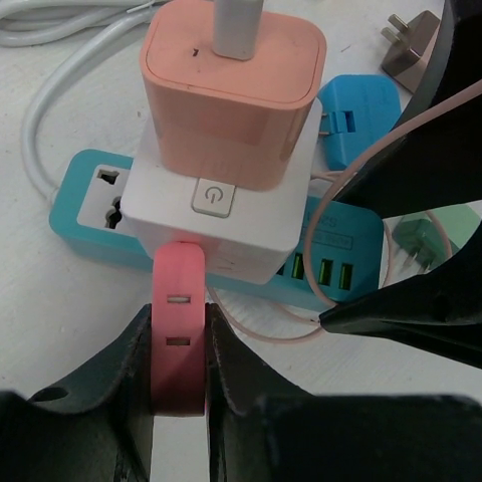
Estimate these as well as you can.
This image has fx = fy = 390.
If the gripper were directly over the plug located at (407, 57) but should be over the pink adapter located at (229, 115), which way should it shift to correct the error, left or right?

left

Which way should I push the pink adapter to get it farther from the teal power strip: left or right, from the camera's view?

left

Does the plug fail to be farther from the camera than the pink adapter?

no

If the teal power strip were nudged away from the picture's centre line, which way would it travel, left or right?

right

